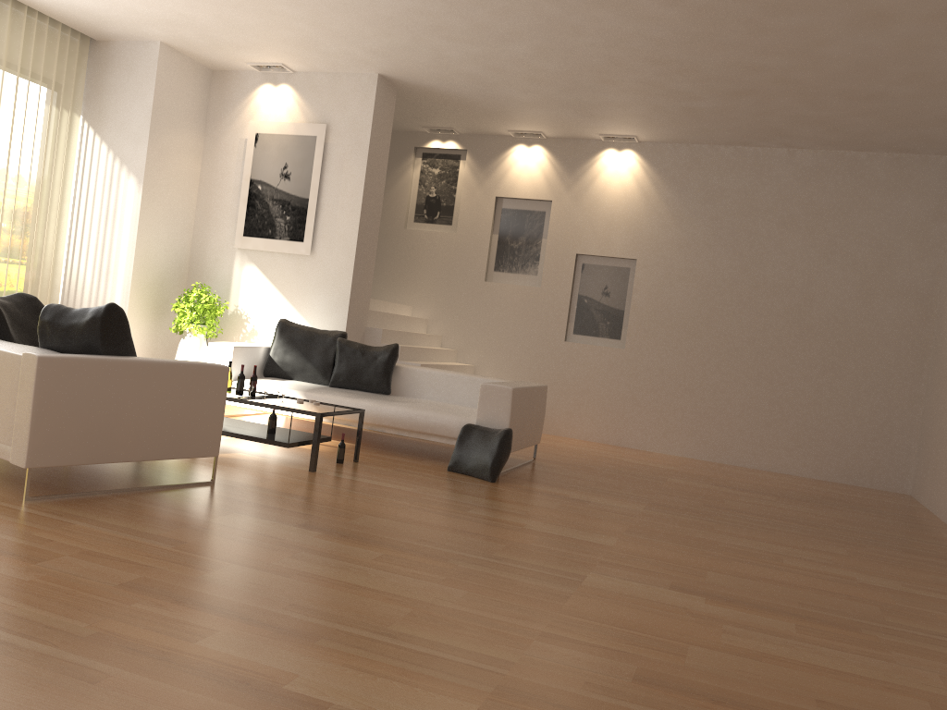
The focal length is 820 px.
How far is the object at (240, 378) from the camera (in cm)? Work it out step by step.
Edge pixels: (242, 364), (239, 395)
Actual size ≈ 24.6 cm
Size in the image = √((242 − 239)² + (395 − 364)²) = 31 px
Distance = focal length × actual size / size in the image = 820 × 24.6 / 31 = 650.7 cm
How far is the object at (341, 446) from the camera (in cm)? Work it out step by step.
Edge pixels: (343, 433), (339, 464)
Actual size ≈ 24.0 cm
Size in the image = √((343 − 339)² + (464 − 433)²) = 31 px
Distance = focal length × actual size / size in the image = 820 × 24.0 / 31 = 634.8 cm
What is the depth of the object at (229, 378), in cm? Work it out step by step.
Edge pixels: (231, 361), (228, 392)
Actual size ≈ 25.1 cm
Size in the image = √((231 − 228)² + (392 − 361)²) = 31 px
Distance = focal length × actual size / size in the image = 820 × 25.1 / 31 = 663.9 cm
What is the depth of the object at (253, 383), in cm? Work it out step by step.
Edge pixels: (255, 365), (251, 397)
Actual size ≈ 25.4 cm
Size in the image = √((255 − 251)² + (397 − 365)²) = 32 px
Distance = focal length × actual size / size in the image = 820 × 25.4 / 32 = 650.9 cm
